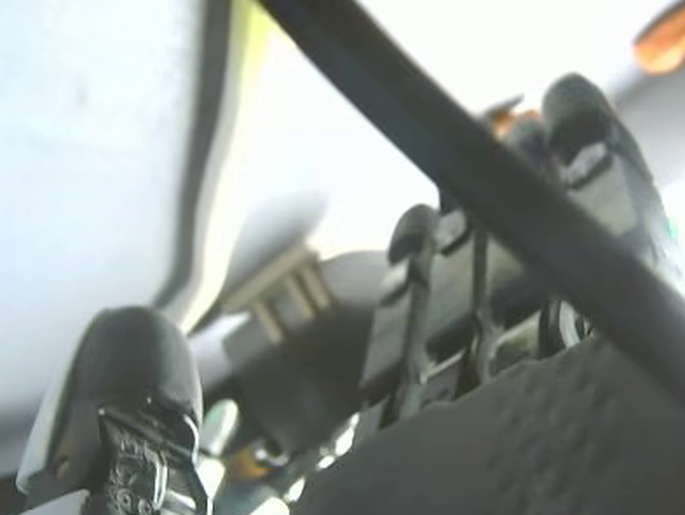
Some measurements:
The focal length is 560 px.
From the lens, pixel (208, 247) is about 32.6 centimetres away.
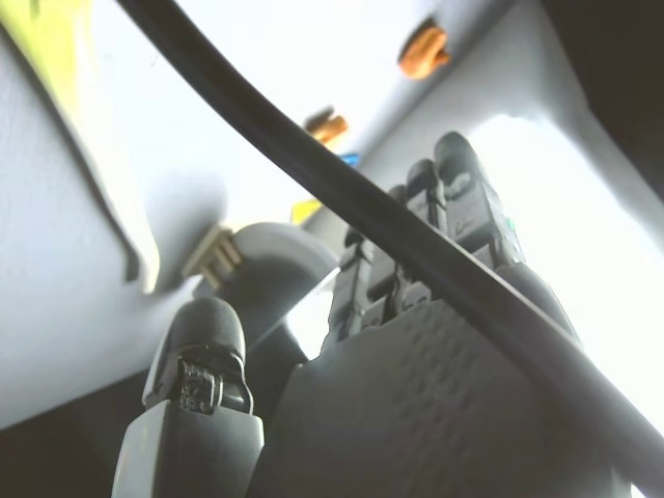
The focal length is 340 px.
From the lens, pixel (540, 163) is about 37.7 centimetres away.
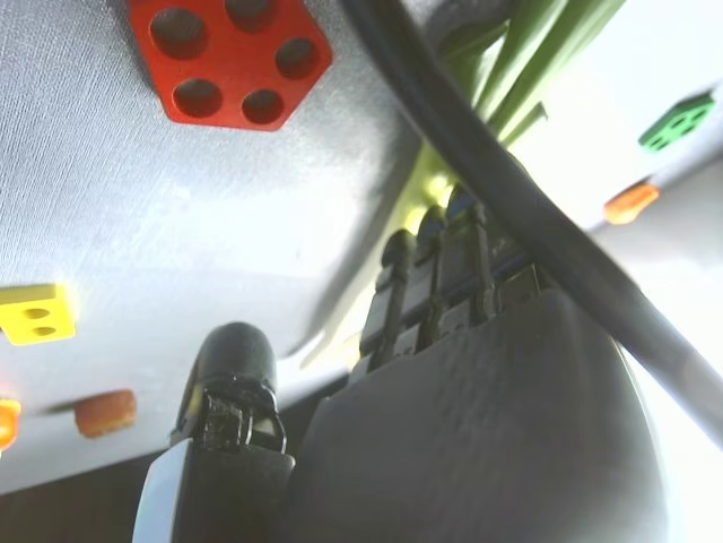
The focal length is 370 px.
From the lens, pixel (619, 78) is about 18.2 centimetres away.
